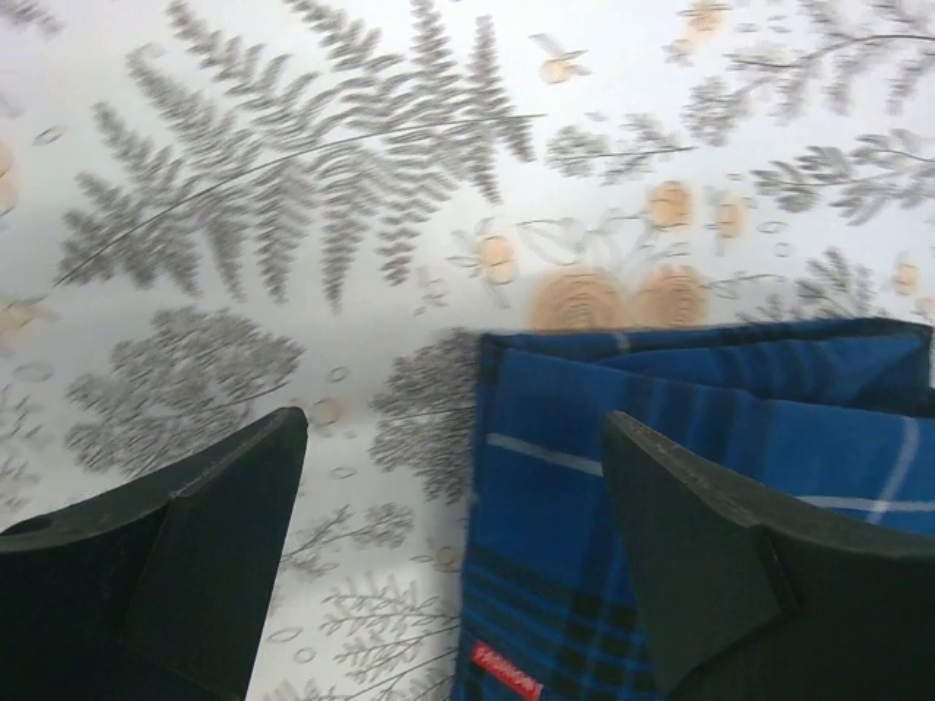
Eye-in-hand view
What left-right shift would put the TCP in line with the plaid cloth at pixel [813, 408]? 96 millimeters to the right
